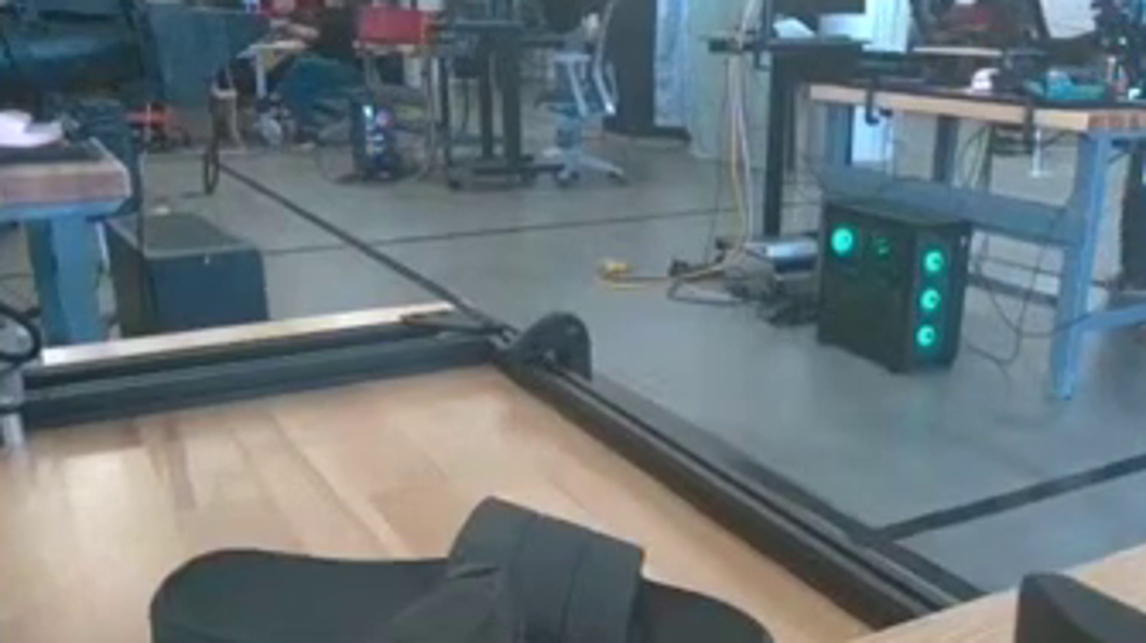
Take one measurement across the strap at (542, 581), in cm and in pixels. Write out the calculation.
Actual size ≈ 6.7 cm
Edges: (452, 550), (630, 611)
Apparent size = √((630 − 452)² + (611 − 550)²) = 188 px
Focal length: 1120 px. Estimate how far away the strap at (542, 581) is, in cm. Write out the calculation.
Distance from the camera = focal length × actual size / apparent size = 1120 × 6.7 / 188 = 39.9 cm
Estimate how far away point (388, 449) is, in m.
0.66
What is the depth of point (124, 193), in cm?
188.5
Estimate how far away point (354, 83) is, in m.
5.11
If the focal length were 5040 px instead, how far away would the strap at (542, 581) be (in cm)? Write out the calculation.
Distance from the camera = focal length × actual size / apparent size = 5040 × 6.7 / 188 = 179.6 cm
